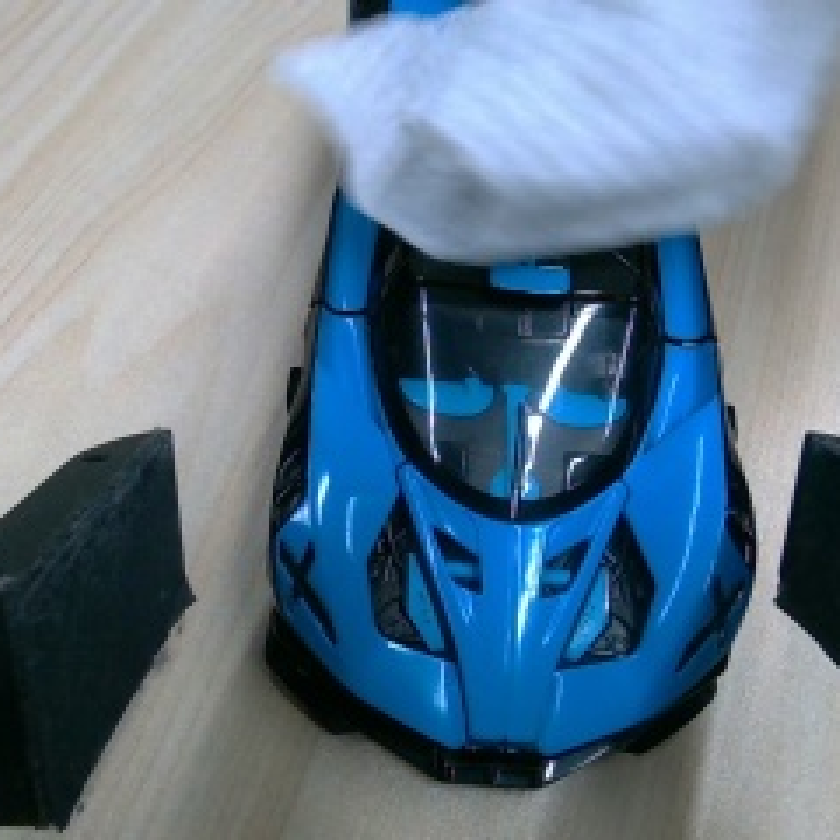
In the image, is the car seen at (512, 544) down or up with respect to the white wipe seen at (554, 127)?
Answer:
down
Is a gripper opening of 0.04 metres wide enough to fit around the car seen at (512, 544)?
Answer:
no
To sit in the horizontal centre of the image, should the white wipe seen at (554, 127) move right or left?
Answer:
left
